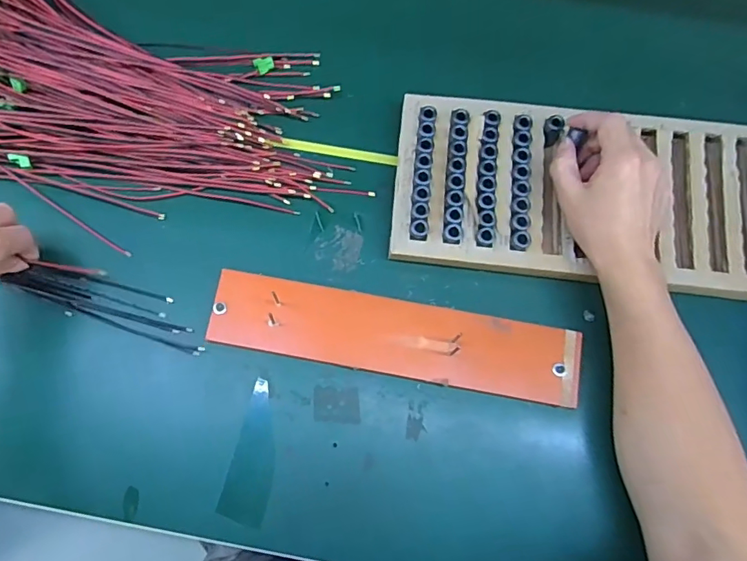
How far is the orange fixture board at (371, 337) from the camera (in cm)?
46.0
